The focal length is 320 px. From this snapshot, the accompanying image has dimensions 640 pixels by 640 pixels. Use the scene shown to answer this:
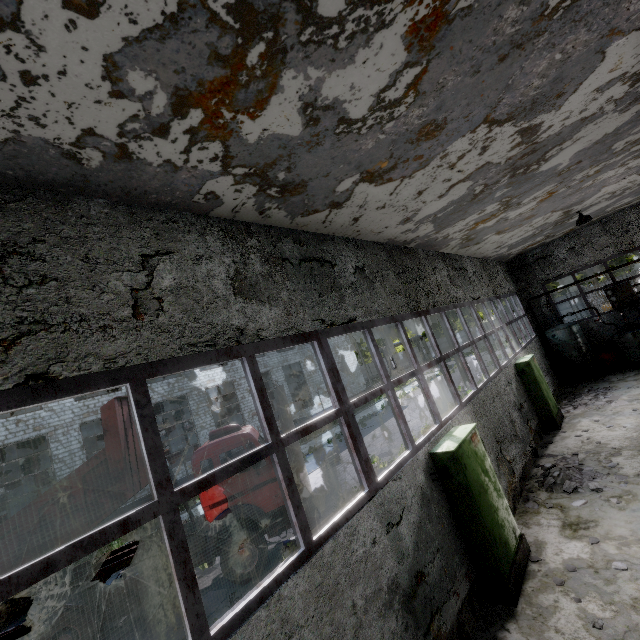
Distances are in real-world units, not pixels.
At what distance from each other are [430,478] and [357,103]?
5691 millimetres

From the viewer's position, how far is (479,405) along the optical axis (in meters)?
8.17

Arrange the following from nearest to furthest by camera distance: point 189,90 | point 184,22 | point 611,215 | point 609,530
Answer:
point 184,22, point 189,90, point 609,530, point 611,215

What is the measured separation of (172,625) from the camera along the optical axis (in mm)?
7938

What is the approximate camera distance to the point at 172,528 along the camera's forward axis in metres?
2.77

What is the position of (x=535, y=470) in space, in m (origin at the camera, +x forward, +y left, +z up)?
(8.90, -5.99, -4.19)

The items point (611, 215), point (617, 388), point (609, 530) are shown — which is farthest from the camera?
point (611, 215)

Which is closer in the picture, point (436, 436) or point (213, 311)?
point (213, 311)

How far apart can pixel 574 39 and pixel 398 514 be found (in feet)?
20.5

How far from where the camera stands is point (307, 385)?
1436 inches

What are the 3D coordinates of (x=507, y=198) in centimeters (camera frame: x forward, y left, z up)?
(774, -454, 294)

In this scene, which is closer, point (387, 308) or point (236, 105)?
point (236, 105)

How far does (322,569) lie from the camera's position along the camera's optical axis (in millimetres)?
3549

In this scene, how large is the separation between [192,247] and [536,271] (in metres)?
18.7

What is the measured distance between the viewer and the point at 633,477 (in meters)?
7.14

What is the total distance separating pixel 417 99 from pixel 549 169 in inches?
203

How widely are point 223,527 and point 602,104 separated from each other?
12.4 meters

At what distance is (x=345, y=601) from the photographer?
360 cm

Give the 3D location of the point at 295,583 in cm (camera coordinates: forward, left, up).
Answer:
(329, 25, -271)

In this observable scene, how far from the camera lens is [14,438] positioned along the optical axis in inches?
744

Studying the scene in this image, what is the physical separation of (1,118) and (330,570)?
5078 mm

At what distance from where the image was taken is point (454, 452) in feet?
18.1

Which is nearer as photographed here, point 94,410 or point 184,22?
point 184,22
